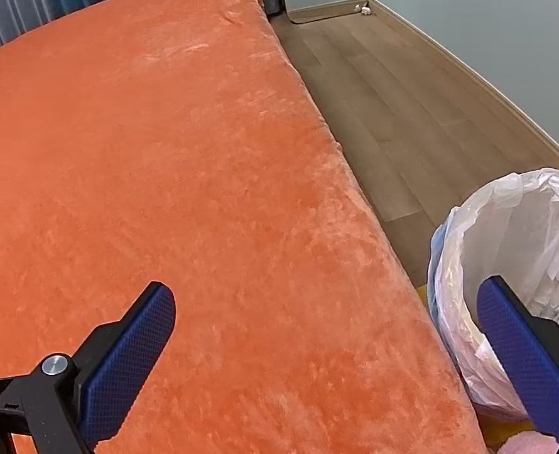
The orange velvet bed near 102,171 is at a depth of 54 centimetres.
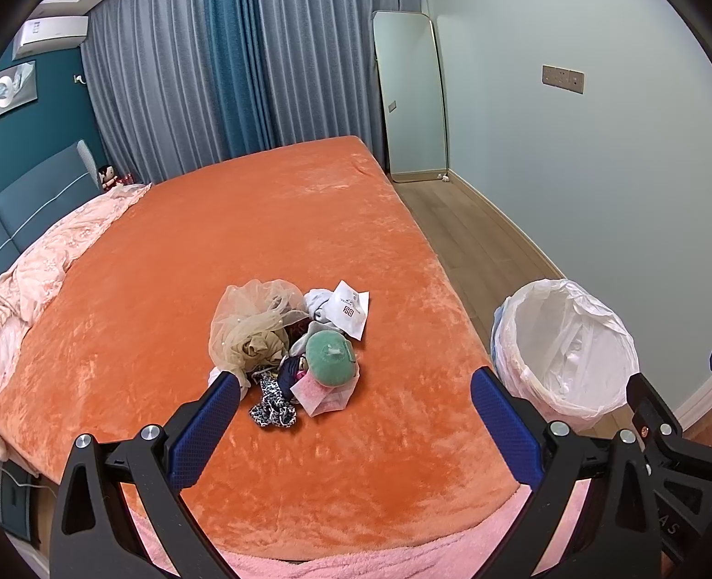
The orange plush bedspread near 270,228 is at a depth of 71 centimetres.
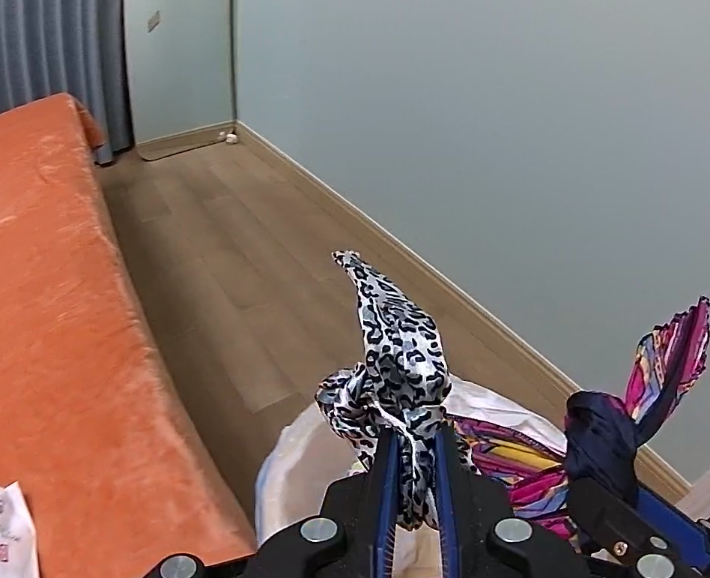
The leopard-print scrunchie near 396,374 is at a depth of 13 centimetres.
